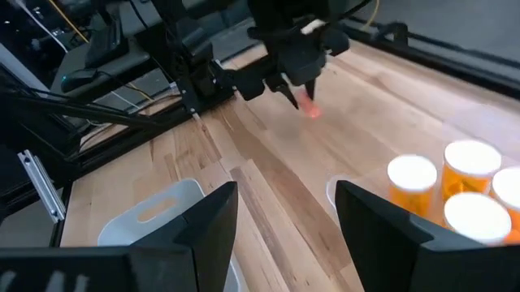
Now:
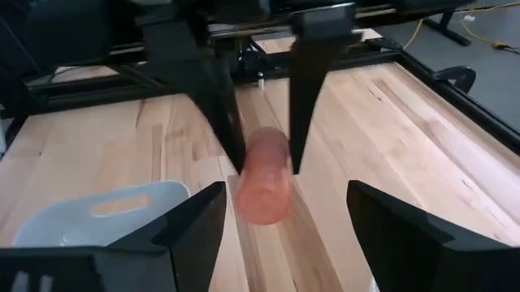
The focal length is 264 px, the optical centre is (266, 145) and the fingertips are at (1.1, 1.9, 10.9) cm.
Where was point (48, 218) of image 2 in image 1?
[112, 230]
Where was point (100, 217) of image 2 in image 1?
[145, 223]
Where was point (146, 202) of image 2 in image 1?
[173, 201]
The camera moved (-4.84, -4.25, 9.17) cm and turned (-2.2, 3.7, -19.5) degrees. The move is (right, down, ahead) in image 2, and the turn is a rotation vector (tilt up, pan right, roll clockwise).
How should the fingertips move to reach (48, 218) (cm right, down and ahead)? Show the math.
Match in image 1: (112, 230)
Lens distortion: small
With the camera's turn undone = (112, 230) rotated by (2.2, -3.7, 19.5) degrees = (71, 162)
Shift in y = 162 − 218 = -56 px
Pixels from centre = 162 − 145 = 17 px
Depth = (focal length × move down − pixels from centre × move ahead) ÷ shift = (264 × (-4.25) − 17 × 9.17) ÷ (-56) = (-1122 − 155.89) ÷ (-56) = -1277.89 ÷ (-56) = 22.8 cm
Right of the camera ≈ -19.1 cm
Down from the camera ≈ 6.5 cm
Offset = (right, down, depth) − fingertips = (-19.1, 6.5, 22.8) − (1.1, 1.9, 10.9) = (-20.2, 4.6, 11.9) cm
Between the fingers? no
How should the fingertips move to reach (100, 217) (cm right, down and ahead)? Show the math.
Match in image 1: (145, 223)
Lens distortion: small
With the camera's turn undone = (145, 223) rotated by (2.2, -3.7, 19.5) degrees = (107, 166)
Shift in y = 166 − 217 = -51 px
Pixels from centre = 166 − 145 = 21 px
Depth = (focal length × move down − pixels from centre × move ahead) ÷ shift = (264 × (-4.25) − 21 × 9.17) ÷ (-51) = (-1122 − 192.57) ÷ (-51) = -1314.57 ÷ (-51) = 25.8 cm
Right of the camera ≈ -16.5 cm
Down from the camera ≈ 7.2 cm
Offset = (right, down, depth) − fingertips = (-16.5, 7.2, 25.8) − (1.1, 1.9, 10.9) = (-17.6, 5.3, 14.9) cm
Between the fingers? no
